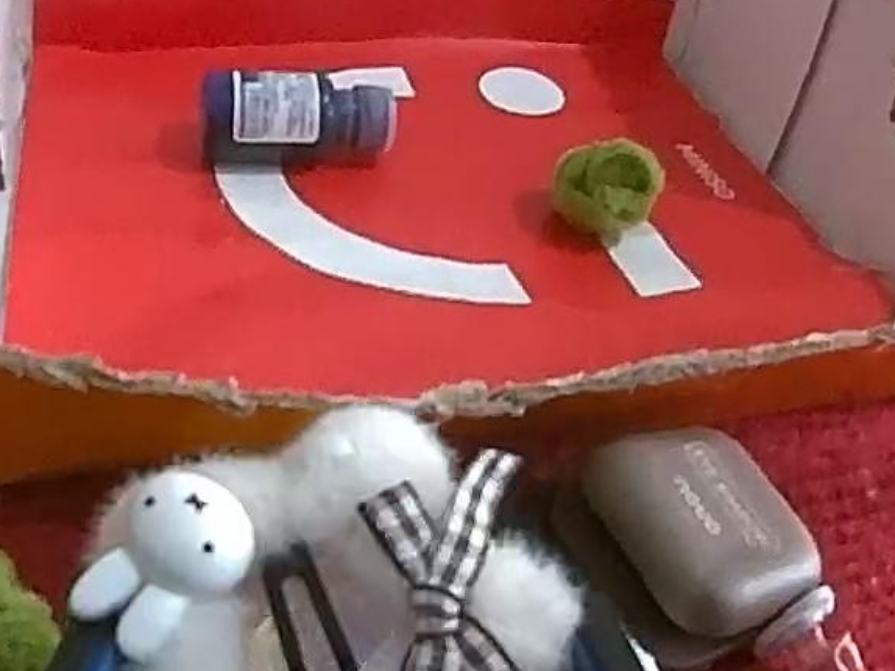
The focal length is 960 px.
Query: Which way in the image would the green ball at [604, 186] need to slide to cover the dark blue bottle at [297, 116], left or right?
[A] right [B] left
Result: [B]
Query: Going left to right through the image, is the dark blue bottle at [297, 116] the first of the dark blue bottle at [297, 116] and the green ball at [604, 186] you would count?
[A] no [B] yes
Result: [B]
